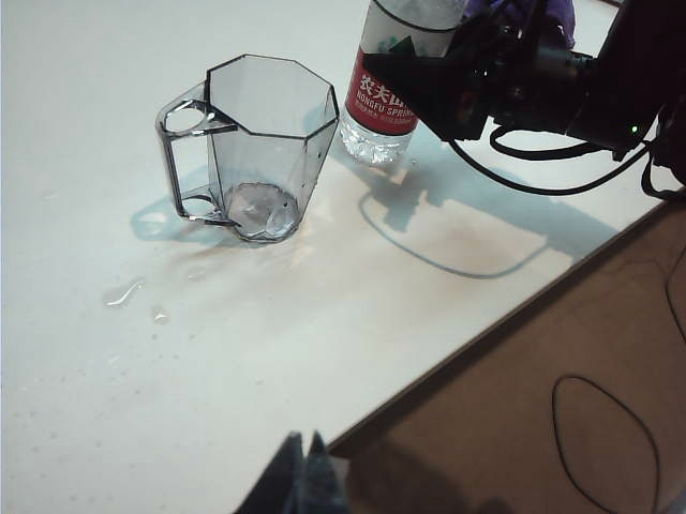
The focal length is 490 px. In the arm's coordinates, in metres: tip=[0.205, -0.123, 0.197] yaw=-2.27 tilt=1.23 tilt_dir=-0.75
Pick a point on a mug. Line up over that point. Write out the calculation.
Mug: at (264, 138)
Where the gripper would land: below the picture
Error right in the picture ≈ -0.032 m
Error up in the picture ≈ 0.199 m
Picture right, in the arm's axes = (cos(yaw), sin(yaw)) = (cos(-2.27), sin(-2.27)) = (-0.644, -0.765)
Picture up, in the arm's axes = (-sin(yaw), cos(yaw)) = (0.765, -0.644)
Move = error right · picture right + error up · picture up = -0.032 · (-0.644, -0.765) + 0.199 · (0.765, -0.644) = (0.173, -0.104) m
Target = tip + move = (0.205, -0.123) + (0.173, -0.104) = (0.378, -0.227) m
Length of the move = √(0.173² + (-0.104)²) = 0.202 m
Lined up before the move (within 0.02 m)? 0.202 ≥ 0.02, so no
